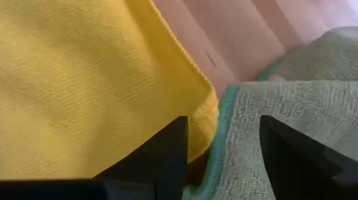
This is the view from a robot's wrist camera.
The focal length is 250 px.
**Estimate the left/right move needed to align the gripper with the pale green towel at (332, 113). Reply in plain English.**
Lining my fingers up with the pale green towel at (332, 113) takes a sideways move of 5.1 centimetres to the right.

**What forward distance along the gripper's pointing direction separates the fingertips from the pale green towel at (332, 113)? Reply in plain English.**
In the gripper's forward direction, the gap from the tips to the pale green towel at (332, 113) measures 1.1 centimetres.

